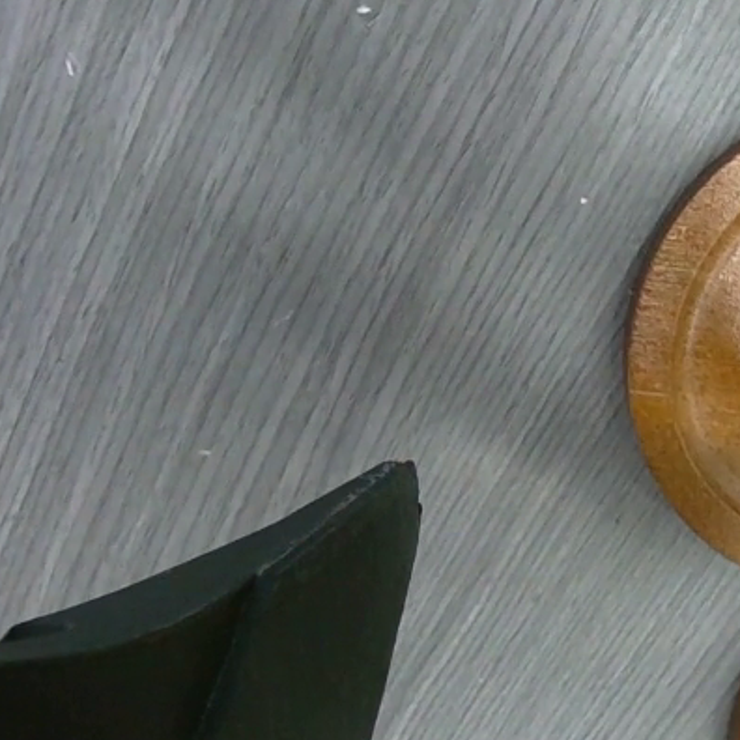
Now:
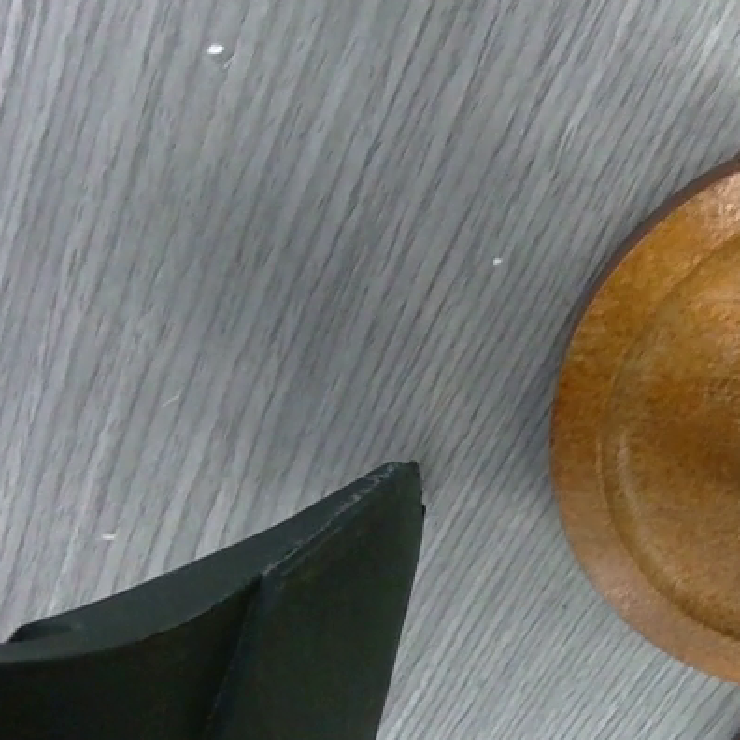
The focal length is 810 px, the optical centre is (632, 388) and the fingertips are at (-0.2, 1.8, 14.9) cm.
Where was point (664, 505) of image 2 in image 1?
[717, 408]
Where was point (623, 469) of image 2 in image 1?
[686, 373]
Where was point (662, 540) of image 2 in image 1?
[713, 441]
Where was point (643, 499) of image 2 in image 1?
[701, 402]
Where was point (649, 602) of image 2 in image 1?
[700, 496]
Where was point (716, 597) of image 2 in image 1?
out of view
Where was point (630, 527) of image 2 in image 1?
[689, 427]
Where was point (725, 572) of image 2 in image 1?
out of view
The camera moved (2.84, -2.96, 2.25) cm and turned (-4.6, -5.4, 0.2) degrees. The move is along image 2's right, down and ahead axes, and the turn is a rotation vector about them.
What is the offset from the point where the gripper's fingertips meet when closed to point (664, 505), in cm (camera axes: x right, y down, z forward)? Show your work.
In image 1: (717, 408)
Lens distortion: small
Corrected for the turn = (717, 408) rotated by (4.6, 5.4, -0.2) degrees = (795, 342)
Parallax in y = 342 − 505 = -163 px
Pixels from centre = 342 − 388 = -46 px
Depth = (focal length × move down − pixels from centre × move ahead) / parallax = (810 × (-2.96) − (-46) × 2.25) / (-163) = (-2397.6 − (-103.5)) / (-163) = -2294.1 / (-163) = 14.1 cm
Right of the camera = (x − centre x) × depth / focal length = (664 − 632) × 14.1 / 810 = 0.6 cm
Down from the camera = (y − centre y) × depth / focal length = (505 − 388) × 14.1 / 810 = 2.0 cm
From the fingertips = (right, down, depth) − fingertips = (0.6, 2.0, 14.1) − (-0.2, 1.8, 14.9) = (0.8, 0.2, -0.8) cm
If I closed now, would that point be between the fingertips? yes
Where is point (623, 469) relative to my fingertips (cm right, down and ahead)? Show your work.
In image 1: (686, 373)
Lens distortion: small
Corrected for the turn = (686, 373) rotated by (4.6, 5.4, -0.2) degrees = (764, 307)
Parallax in y = 307 − 469 = -162 px
Pixels from centre = 307 − 388 = -81 px
Depth = (focal length × move down − pixels from centre × move ahead) / parallax = (810 × (-2.96) − (-81) × 2.25) / (-162) = (-2397.6 − (-182.25)) / (-162) = -2215.35 / (-162) = 13.7 cm
Right of the camera = (x − centre x) × depth / focal length = (623 − 632) × 13.7 / 810 = -0.2 cm
Down from the camera = (y − centre y) × depth / focal length = (469 − 388) × 13.7 / 810 = 1.4 cm
From the fingertips = (right, down, depth) − fingertips = (-0.2, 1.4, 13.7) − (-0.2, 1.8, 14.9) = (0.0, -0.4, -1.2) cm
If I closed now, would that point be between the fingertips? maybe
